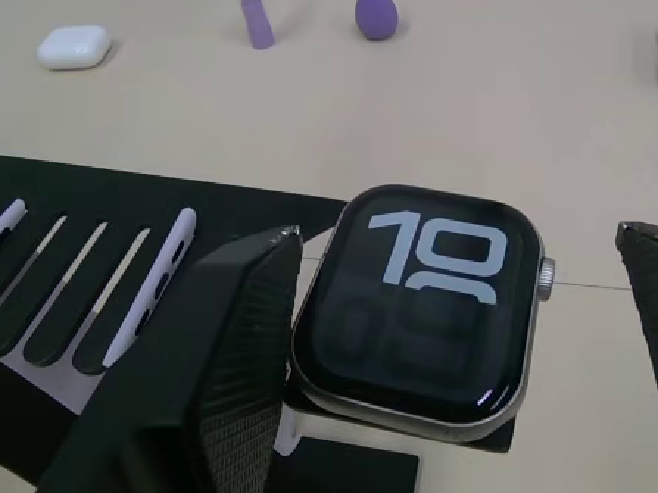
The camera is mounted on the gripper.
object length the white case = 62 millimeters
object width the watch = 37 millimeters
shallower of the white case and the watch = the watch
